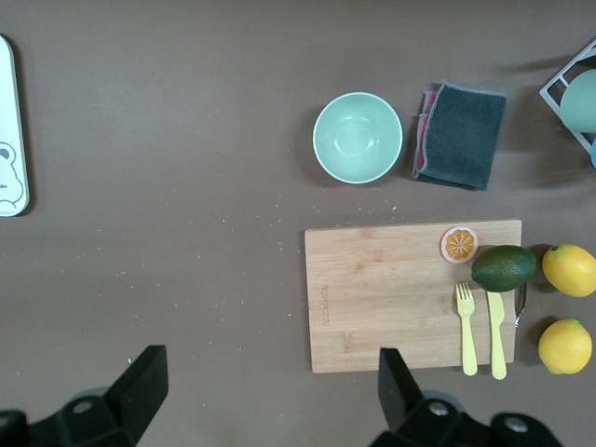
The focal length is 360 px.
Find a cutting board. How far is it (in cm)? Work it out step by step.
Position in the image: (390, 289)
Opposite edges: (412, 224), (419, 368)
Size in pixels = sqrt((419 - 412)^2 + (368 - 224)^2) = 144 px
Actual size ≈ 23.8 cm
Depth = focal length * actual size / size in pixels = 360 * 23.8 / 144 = 59.5 cm
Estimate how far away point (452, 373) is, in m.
0.601
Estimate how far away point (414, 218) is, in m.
0.556
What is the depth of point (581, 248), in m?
0.561
